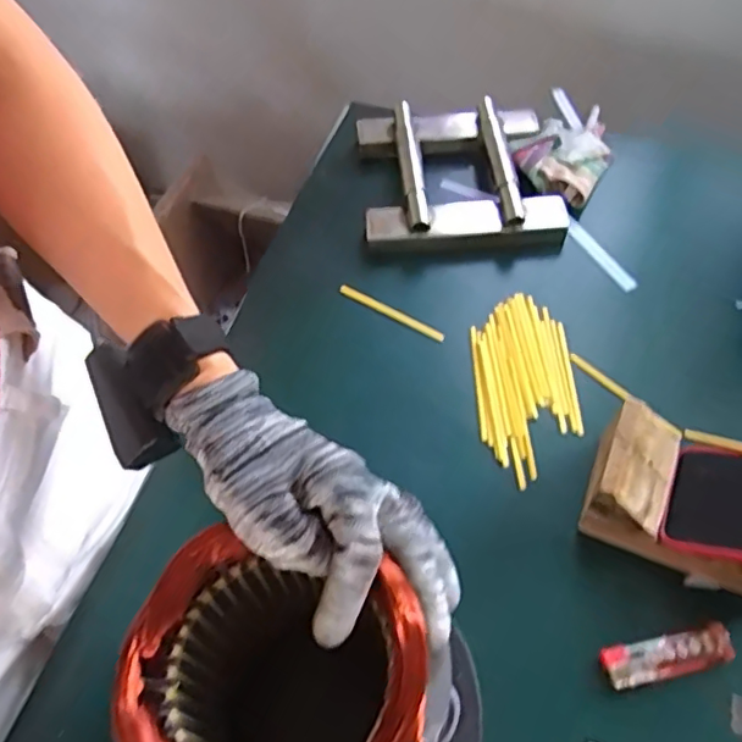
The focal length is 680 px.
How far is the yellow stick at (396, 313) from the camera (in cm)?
62.7
